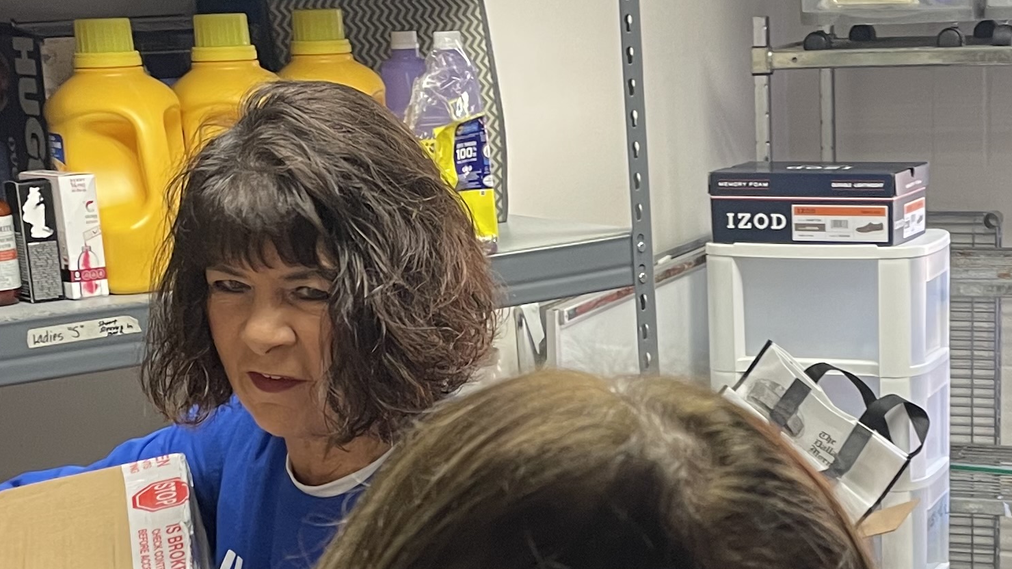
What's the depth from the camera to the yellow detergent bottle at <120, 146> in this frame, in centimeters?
244.6 centimeters

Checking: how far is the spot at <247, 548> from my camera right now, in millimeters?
2092 millimeters

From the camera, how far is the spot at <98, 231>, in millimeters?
2387 millimeters

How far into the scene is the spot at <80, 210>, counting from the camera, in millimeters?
2367 millimeters

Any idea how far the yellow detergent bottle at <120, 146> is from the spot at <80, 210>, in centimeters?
11.0 centimeters

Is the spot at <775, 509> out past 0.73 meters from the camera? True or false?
true

